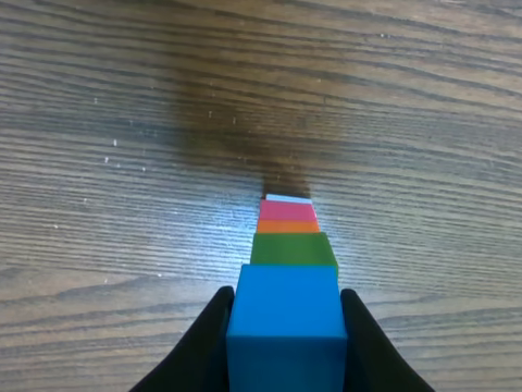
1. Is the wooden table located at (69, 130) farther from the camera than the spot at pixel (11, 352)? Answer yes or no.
No
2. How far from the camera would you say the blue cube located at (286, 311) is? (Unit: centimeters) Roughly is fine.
About 8 centimeters
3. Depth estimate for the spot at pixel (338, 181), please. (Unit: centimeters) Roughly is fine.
About 20 centimeters
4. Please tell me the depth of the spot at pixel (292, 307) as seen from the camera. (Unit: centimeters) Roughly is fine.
About 8 centimeters
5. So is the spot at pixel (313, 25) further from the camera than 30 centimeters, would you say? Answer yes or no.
No
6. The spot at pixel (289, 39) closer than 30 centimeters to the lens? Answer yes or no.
Yes
